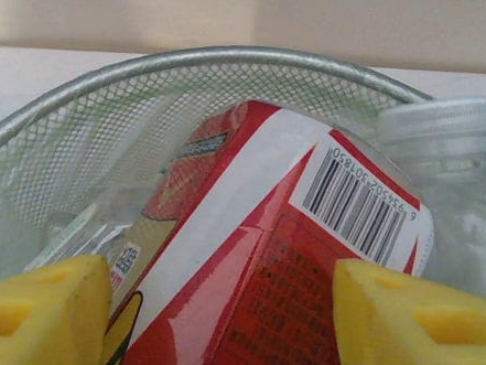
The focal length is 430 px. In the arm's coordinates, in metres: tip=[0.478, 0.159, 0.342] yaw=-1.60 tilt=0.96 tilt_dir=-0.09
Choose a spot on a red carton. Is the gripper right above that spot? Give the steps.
Red carton: pixel (272, 290)
Going straight down, the gripper lands at: (221, 278)
Error right in the picture: about 0.010 m
Error up in the picture: about -0.004 m
Picture right, in the arm's axes = (cos(yaw), sin(yaw)) = (cos(-1.60), sin(-1.60)) = (-0.029, -1.000)
Picture up, in the arm's axes = (-sin(yaw), cos(yaw)) = (1.000, -0.029)
Move = error right * picture right + error up * picture up = 0.010 * (-0.029, -1.000) + (-0.004) * (1.000, -0.029) = (-0.004, -0.010) m
New position = tip + move = (0.478, 0.159) + (-0.004, -0.010) = (0.474, 0.149) m
Distance to move = sqrt((-0.004)^2 + (-0.010)^2) = 0.011 m
Lined up (within 0.02 m)? 0.011 < 0.02, so yes
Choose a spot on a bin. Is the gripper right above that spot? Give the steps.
Bin: pixel (196, 57)
Going straight down, the gripper lands at: (221, 278)
Error right in the picture: about -0.006 m
Error up in the picture: about 0.096 m
Picture right, in the arm's axes = (cos(yaw), sin(yaw)) = (cos(-1.60), sin(-1.60)) = (-0.029, -1.000)
Picture up, in the arm's axes = (-sin(yaw), cos(yaw)) = (1.000, -0.029)
Move = error right * picture right + error up * picture up = -0.006 * (-0.029, -1.000) + 0.096 * (1.000, -0.029) = (0.096, 0.003) m
New position = tip + move = (0.478, 0.159) + (0.096, 0.003) = (0.574, 0.162) m
Distance to move = sqrt(0.096^2 + 0.003^2) = 0.096 m
Lined up (within 0.02 m)? 0.096 >= 0.02, so no
